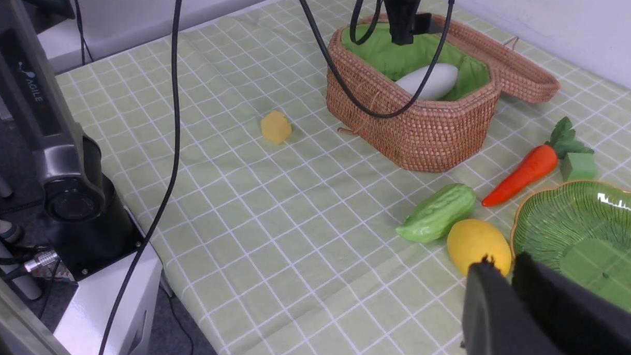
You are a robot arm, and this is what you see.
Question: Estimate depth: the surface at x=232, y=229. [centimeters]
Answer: approx. 64.6 centimeters

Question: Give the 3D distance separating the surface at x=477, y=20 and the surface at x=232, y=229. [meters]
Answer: approx. 0.716 meters

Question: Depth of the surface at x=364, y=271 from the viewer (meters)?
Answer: approx. 0.593 meters

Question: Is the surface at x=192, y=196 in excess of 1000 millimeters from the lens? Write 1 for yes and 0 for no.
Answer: 0

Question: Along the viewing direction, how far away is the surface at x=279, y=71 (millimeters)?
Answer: approx. 910 millimeters

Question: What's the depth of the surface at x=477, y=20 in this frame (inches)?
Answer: approx. 39.8 inches

